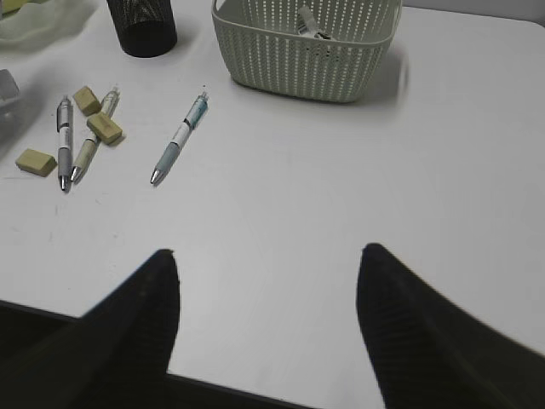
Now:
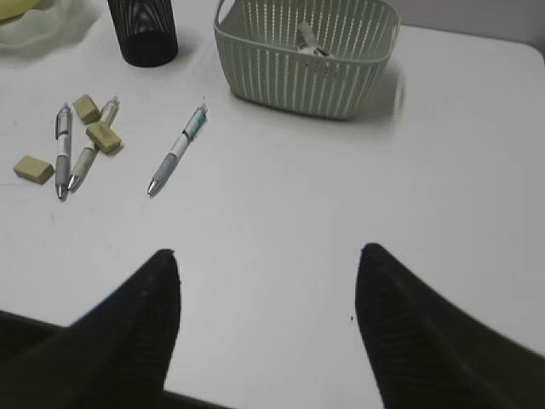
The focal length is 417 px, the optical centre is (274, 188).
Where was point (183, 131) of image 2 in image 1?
[184, 120]
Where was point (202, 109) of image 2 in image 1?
[203, 97]
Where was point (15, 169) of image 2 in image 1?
[17, 162]
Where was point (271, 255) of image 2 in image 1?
[276, 241]
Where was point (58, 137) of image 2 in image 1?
[59, 130]
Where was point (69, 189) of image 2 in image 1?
[72, 181]
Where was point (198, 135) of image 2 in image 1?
[200, 123]
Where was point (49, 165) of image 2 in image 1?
[51, 158]
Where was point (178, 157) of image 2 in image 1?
[180, 145]
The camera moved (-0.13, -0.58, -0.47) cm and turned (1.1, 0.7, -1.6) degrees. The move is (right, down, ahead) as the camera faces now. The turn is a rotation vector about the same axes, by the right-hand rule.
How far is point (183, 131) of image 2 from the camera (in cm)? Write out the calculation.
Match in image 1: (184, 120)
Lens distortion: small
Without the rotation = (184, 120) rotated by (-1.1, -0.7, 1.6) degrees = (181, 125)
Disparity in y = 125 - 131 = -6 px, too small to triangulate
Estimated depth ≈ 48.3 cm
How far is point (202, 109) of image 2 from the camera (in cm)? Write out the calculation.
Match in image 1: (203, 97)
Lens distortion: small
Without the rotation = (203, 97) rotated by (-1.1, -0.7, 1.6) degrees = (200, 103)
Disparity in y = 103 - 109 = -6 px, too small to triangulate
Estimated depth ≈ 51.3 cm
